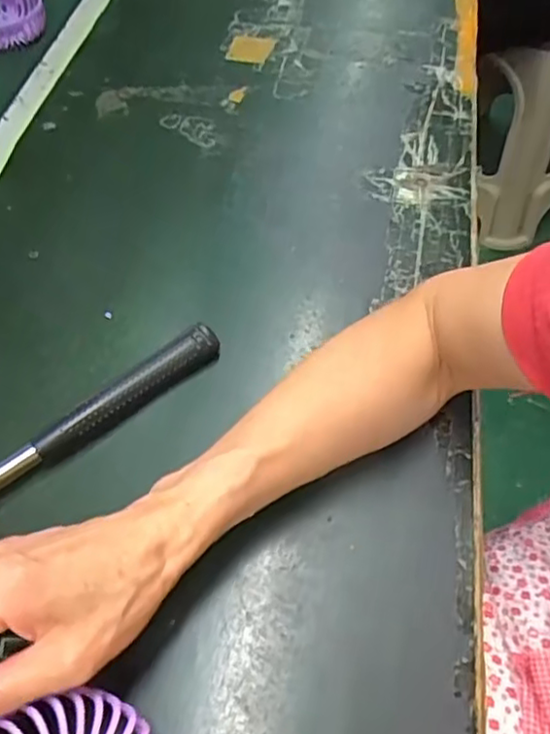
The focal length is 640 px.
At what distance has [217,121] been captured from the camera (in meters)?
0.577

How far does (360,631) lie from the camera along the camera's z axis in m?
0.351

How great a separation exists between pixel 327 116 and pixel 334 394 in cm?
34.1

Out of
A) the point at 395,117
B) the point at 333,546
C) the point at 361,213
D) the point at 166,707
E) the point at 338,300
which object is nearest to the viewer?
the point at 166,707

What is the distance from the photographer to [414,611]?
35.6 centimetres

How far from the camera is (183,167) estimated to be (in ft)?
1.766

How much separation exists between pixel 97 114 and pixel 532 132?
3.076ft

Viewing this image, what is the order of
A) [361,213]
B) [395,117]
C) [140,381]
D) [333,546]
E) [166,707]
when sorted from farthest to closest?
[395,117]
[361,213]
[140,381]
[333,546]
[166,707]

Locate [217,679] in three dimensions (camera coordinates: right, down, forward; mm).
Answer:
(-29, 157, 341)

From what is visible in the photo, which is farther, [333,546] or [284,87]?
[284,87]

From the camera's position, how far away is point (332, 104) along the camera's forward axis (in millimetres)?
589

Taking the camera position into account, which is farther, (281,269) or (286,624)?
(281,269)

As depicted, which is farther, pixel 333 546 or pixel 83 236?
pixel 83 236

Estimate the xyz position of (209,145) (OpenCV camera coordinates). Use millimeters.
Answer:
(-58, -196, 557)

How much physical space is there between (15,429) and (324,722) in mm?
247

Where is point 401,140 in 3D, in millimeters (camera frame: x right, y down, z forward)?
(113, -202, 558)

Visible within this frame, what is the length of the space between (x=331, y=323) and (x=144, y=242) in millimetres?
158

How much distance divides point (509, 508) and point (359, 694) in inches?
33.45

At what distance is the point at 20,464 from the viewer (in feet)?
1.262

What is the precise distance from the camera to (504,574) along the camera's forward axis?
43.2 cm

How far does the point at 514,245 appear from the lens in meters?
1.385

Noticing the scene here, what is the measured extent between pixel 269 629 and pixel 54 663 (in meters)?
0.117

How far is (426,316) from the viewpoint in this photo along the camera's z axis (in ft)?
1.185
